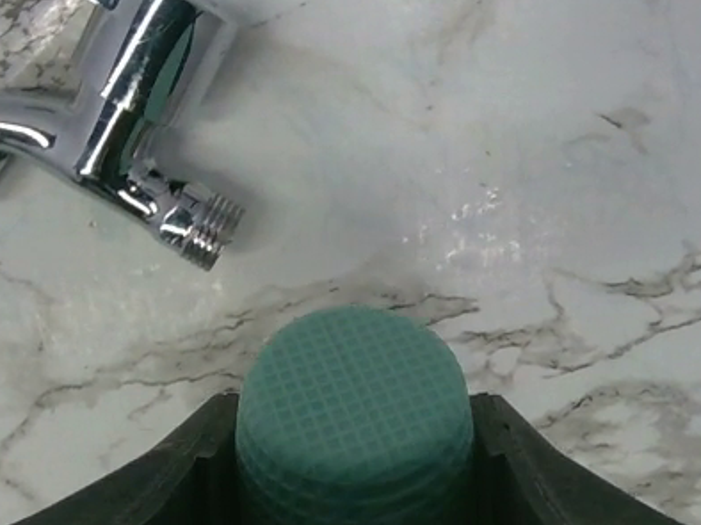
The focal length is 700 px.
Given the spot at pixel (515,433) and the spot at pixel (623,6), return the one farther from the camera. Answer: the spot at pixel (623,6)
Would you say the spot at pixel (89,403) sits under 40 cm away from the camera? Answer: yes
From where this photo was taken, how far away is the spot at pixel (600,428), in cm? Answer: 22.4 cm
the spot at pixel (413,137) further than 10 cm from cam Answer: yes
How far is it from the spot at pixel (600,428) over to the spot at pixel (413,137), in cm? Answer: 11.5 cm
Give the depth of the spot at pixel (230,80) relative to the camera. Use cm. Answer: 18.8 cm
